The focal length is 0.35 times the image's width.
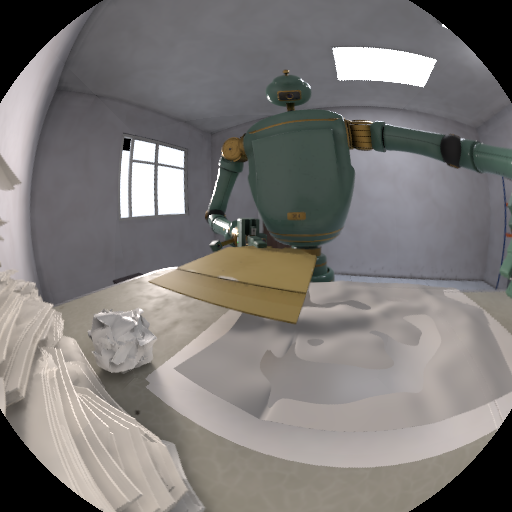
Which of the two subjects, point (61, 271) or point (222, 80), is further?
point (222, 80)

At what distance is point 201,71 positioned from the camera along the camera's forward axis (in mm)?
1161

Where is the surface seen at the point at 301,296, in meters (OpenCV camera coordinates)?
(0.043, 0.039, 0.165)

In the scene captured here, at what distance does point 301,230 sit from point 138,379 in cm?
54.1

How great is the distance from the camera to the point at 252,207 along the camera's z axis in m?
2.839

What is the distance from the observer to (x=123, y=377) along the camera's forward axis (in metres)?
0.097

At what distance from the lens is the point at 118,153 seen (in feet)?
4.780

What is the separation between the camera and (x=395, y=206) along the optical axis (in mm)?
1873

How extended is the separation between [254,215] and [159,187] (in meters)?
1.543

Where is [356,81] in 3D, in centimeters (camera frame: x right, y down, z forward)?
(122.3, -212.3, 118.5)

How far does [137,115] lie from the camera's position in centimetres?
150.4

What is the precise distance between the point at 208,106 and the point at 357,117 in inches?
86.31

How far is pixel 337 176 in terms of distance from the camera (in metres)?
0.471

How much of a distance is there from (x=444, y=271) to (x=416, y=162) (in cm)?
164.8

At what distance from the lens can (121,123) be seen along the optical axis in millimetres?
1349

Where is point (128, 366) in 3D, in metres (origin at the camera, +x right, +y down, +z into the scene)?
(-0.099, 0.086, 0.096)

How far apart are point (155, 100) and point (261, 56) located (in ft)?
4.824

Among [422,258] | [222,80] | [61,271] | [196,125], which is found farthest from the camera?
[196,125]

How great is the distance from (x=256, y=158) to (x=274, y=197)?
154mm

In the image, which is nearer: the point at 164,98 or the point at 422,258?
the point at 164,98

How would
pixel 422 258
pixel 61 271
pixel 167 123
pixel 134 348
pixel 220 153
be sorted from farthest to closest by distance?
pixel 220 153, pixel 167 123, pixel 422 258, pixel 61 271, pixel 134 348

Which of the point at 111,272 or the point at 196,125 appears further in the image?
the point at 196,125

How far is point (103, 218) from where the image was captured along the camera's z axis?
1459 millimetres
